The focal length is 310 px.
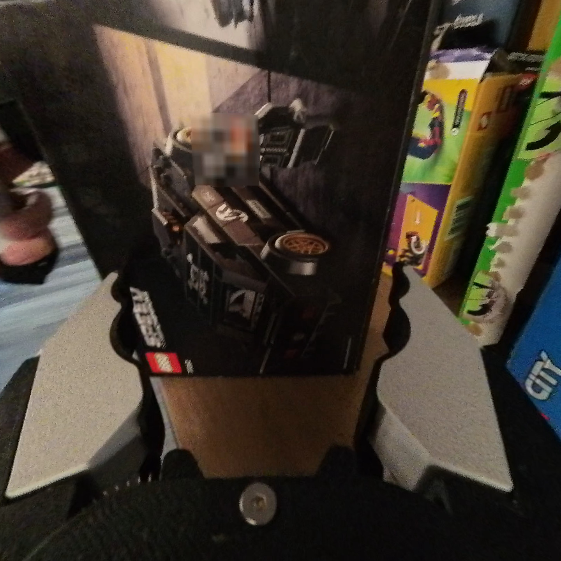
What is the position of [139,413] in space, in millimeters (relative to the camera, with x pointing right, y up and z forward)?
(-31, -29, 67)

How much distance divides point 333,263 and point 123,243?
0.302 ft

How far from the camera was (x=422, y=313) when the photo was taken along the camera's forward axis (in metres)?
0.099

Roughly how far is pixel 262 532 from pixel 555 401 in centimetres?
16.8

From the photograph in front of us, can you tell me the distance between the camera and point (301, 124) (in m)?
0.110

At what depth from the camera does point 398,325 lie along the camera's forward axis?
0.322 ft

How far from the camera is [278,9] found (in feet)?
0.303

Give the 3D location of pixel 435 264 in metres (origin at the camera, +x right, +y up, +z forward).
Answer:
(0.121, 0.012, 0.255)

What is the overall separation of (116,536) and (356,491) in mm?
38

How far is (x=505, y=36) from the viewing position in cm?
25.0

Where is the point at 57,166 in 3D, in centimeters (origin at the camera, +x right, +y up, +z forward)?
(-8.2, 4.1, 11.2)

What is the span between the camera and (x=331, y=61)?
0.330 ft

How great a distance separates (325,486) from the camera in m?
0.052

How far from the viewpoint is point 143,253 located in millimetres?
135

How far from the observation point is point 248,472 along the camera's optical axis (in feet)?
0.521
